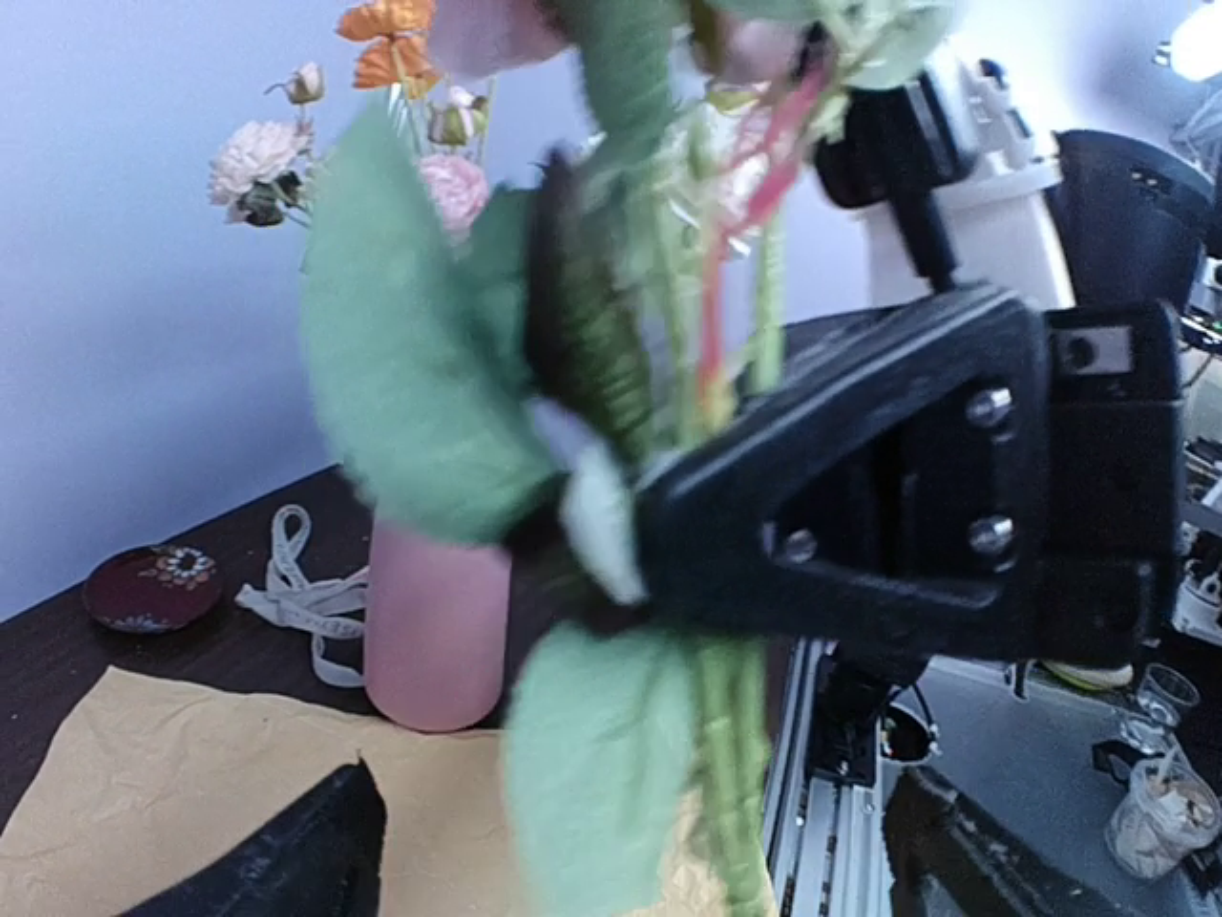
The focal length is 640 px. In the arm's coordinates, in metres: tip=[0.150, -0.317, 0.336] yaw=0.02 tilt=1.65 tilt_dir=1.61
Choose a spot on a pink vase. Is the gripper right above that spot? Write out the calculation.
Pink vase: at (440, 597)
Going straight down, the gripper lands at: (634, 810)
Offset right in the image ≈ -0.107 m
Offset up in the image ≈ 0.313 m
Image right, in the arm's axes = (cos(yaw), sin(yaw)) = (cos(0.02), sin(0.02)) = (1.000, 0.020)
Image up, in the arm's axes = (-sin(yaw), cos(yaw)) = (-0.020, 1.000)
Move = offset right * image right + offset up * image up = -0.107 * (1.000, 0.020) + 0.313 * (-0.020, 1.000) = (-0.113, 0.311) m
Target = tip + move = (0.150, -0.317) + (-0.113, 0.311) = (0.037, -0.006) m
Distance to move = sqrt((-0.113)^2 + 0.311^2) = 0.331 m
Lined up (within 0.02 m)? 0.331 >= 0.02, so no
